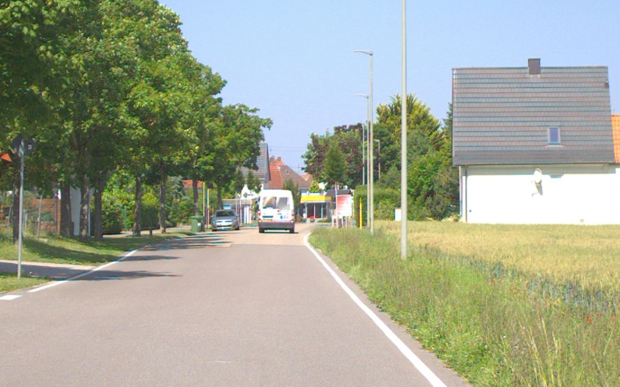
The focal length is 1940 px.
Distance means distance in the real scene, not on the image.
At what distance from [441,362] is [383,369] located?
122 centimetres

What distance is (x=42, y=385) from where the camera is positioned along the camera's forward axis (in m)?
16.3

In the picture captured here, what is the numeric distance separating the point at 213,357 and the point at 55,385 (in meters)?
3.10

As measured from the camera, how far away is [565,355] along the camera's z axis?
13.8m

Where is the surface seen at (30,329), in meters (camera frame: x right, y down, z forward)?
(-3.40, 1.64, 23.56)

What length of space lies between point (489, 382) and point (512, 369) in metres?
1.08

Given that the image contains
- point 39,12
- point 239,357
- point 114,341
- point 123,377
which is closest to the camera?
point 123,377

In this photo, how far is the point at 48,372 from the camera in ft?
57.4

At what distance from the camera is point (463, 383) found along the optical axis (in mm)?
16700

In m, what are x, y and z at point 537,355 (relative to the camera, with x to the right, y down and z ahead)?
(1.66, 1.17, 14.11)

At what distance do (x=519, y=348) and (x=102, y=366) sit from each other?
15.3 ft

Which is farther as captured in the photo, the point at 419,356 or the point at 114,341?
the point at 114,341

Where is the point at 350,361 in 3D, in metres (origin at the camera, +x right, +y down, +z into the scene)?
(0.40, 1.64, 19.00)

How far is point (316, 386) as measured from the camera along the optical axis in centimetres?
1630

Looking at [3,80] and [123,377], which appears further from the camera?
[3,80]

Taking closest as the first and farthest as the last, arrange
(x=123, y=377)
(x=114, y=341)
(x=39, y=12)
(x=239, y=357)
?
(x=123, y=377) < (x=239, y=357) < (x=114, y=341) < (x=39, y=12)

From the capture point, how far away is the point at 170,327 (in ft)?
78.3

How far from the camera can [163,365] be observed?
1839 centimetres

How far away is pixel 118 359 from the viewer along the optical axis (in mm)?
19045

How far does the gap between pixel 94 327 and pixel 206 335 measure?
1.71 m

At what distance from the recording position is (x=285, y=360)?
62.2 ft

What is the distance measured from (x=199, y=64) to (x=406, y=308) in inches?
1904
